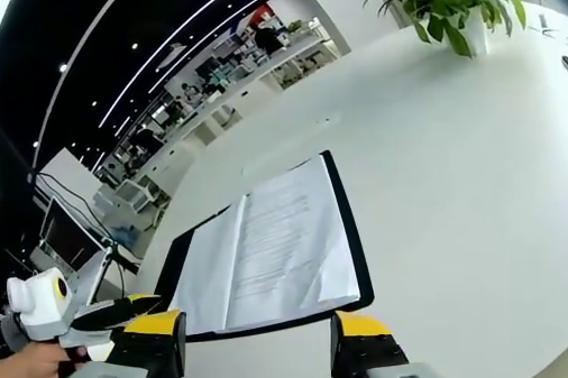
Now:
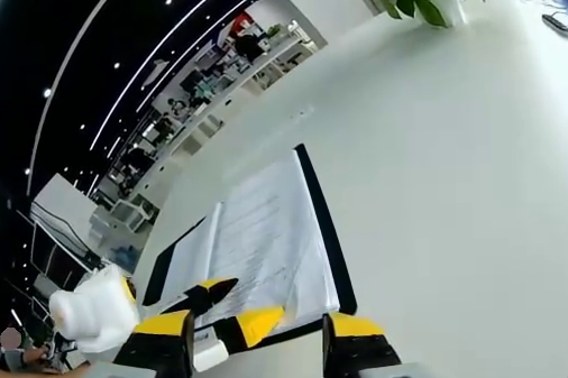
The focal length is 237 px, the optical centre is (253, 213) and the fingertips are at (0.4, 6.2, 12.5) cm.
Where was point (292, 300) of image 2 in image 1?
[315, 288]
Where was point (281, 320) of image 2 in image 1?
[303, 304]
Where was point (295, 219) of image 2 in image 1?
[323, 218]
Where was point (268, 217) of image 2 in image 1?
[297, 214]
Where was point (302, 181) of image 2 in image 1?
[329, 184]
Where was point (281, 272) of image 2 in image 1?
[308, 263]
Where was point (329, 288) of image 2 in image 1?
[351, 280]
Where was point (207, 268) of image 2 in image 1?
[234, 255]
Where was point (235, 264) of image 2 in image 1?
[262, 252]
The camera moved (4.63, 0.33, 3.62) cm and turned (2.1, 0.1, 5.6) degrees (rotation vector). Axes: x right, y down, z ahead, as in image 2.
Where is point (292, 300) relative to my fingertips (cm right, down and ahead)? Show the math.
Match in image 1: (315, 288)
Lens distortion: too large to triangulate
Depth by eye: about 21.1 cm
Right of the camera: about 3.6 cm
Down from the camera: about 8.2 cm
From the fingertips = (right, down, depth) - fingertips = (3.6, 8.2, 21.1) - (0.4, 6.2, 12.5) = (3.2, 2.0, 8.6) cm
Between the fingers? no
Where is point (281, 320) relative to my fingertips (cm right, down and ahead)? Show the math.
Match in image 1: (303, 304)
Lens distortion: too large to triangulate
Depth by eye: about 20.6 cm
Right of the camera: about 2.6 cm
Down from the camera: about 10.0 cm
From the fingertips = (right, down, depth) - fingertips = (2.6, 10.0, 20.6) - (0.4, 6.2, 12.5) = (2.2, 3.8, 8.1) cm
Between the fingers? no
